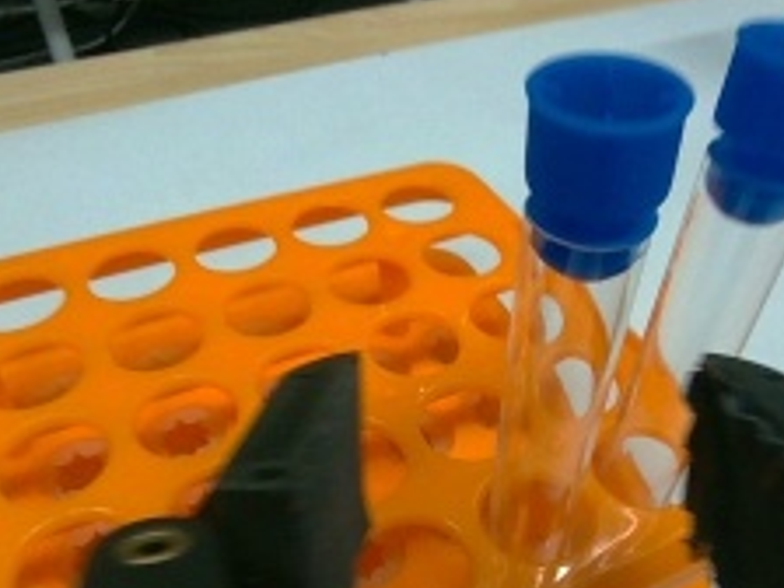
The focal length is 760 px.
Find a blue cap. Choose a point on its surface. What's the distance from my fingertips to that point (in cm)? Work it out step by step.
Where the fingertips would meet: pixel (523, 440), depth ~ 11.4 cm
Blue cap: pixel (610, 99), depth ~ 7.6 cm
Forward = object depth - fingertip depth = 7.6 - 11.4 = -3.8 cm
Right of the fingertips ~ 0.6 cm
Down from the fingertips ~ -3.7 cm
Distance = sqrt(forward**2 + right**2 + down**2) = sqrt((-3.8)**2 + 0.6**2 + (-3.7)**2) = 5.3 cm
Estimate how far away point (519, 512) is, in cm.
11.7
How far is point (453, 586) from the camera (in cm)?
11.7
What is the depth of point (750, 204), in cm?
9.2
